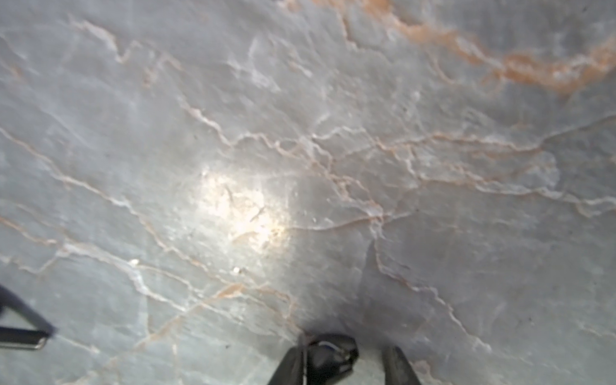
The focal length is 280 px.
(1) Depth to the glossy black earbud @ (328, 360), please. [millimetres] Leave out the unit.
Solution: 90
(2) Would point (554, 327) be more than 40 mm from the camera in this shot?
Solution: Yes
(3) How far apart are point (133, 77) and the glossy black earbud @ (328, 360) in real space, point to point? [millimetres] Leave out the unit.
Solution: 97
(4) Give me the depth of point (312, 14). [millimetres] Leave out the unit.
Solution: 71
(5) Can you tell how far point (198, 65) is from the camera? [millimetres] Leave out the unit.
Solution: 80
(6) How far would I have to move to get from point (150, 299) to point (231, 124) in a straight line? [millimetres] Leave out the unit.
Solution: 64
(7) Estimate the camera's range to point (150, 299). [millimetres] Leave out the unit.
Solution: 102
